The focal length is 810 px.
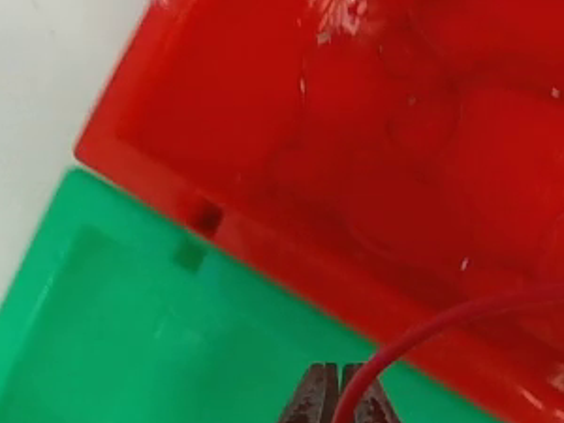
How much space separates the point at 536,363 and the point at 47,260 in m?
0.123

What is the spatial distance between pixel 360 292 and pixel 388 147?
8.2cm

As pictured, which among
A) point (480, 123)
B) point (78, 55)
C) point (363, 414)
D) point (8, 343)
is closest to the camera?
point (363, 414)

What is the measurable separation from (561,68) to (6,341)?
0.533ft

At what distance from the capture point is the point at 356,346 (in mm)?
167

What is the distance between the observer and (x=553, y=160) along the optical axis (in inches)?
8.92

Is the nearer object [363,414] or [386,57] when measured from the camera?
[363,414]

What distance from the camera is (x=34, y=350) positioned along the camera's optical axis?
0.193m

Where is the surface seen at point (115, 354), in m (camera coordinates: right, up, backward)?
(-0.045, -0.039, -0.225)

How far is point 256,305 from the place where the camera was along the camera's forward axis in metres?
0.174

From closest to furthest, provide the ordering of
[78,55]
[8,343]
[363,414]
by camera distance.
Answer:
[363,414] → [8,343] → [78,55]

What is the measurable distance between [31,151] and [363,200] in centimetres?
11.4

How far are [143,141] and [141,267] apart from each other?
0.028 meters

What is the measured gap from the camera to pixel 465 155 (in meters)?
0.233

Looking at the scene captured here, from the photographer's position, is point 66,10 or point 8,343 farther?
point 66,10

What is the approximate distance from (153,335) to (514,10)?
14.0 centimetres

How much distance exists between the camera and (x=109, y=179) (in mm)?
181

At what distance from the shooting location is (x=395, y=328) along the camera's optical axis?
0.164 meters

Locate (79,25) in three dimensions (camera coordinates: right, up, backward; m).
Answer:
(-0.064, 0.059, -0.273)

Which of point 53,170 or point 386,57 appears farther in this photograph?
point 53,170

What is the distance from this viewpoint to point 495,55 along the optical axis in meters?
0.232

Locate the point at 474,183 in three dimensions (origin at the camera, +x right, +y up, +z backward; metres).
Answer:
(0.056, 0.008, -0.232)

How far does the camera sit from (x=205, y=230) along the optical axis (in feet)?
0.575
